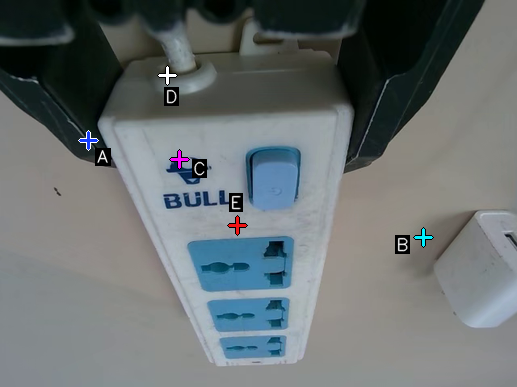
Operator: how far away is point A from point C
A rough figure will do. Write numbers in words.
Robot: twenty millimetres
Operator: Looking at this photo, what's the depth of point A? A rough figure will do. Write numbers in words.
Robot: sixty-nine millimetres
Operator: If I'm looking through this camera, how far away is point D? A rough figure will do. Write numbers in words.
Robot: seventy-three millimetres
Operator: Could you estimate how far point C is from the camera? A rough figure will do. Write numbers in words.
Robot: seventy-two millimetres
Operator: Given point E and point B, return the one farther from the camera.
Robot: point B
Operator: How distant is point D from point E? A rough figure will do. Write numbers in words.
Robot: forty-three millimetres
